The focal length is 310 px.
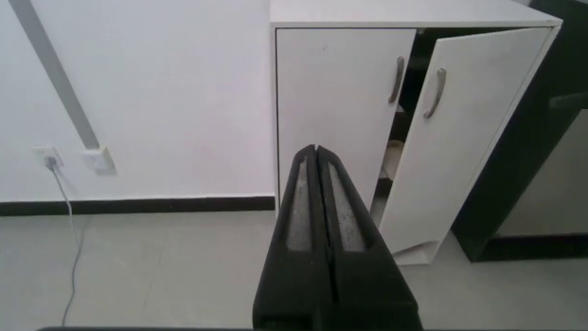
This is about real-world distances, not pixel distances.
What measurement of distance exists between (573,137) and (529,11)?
0.31 metres

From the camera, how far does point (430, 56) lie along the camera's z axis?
0.55 meters

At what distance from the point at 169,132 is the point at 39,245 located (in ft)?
1.97

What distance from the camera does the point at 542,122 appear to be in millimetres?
710

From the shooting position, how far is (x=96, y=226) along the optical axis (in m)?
1.06

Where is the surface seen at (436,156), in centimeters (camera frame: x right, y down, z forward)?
(31.3, -2.1, 68.8)

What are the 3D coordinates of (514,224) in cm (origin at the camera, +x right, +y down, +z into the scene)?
(61.7, 16.4, 87.4)

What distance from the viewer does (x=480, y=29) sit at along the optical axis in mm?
535

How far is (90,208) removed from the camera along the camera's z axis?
1.07 metres

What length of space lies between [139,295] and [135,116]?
0.51 meters

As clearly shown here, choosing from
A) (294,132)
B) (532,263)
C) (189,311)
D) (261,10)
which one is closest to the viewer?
(294,132)

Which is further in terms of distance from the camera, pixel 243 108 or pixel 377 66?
pixel 243 108

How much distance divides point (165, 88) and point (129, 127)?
17.4 cm

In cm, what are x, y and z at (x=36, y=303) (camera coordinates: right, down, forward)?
(-73.0, 39.2, 87.1)

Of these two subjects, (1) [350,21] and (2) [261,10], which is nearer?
(1) [350,21]

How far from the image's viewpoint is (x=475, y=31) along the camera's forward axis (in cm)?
53.7

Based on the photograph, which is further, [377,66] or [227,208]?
[227,208]

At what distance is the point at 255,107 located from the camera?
871 millimetres

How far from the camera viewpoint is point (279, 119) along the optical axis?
1.900 ft

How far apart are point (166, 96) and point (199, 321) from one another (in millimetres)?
611

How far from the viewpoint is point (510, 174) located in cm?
80.4

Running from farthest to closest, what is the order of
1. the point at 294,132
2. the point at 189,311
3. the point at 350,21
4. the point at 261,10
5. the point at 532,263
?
the point at 532,263, the point at 189,311, the point at 261,10, the point at 294,132, the point at 350,21

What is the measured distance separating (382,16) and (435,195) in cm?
46.2
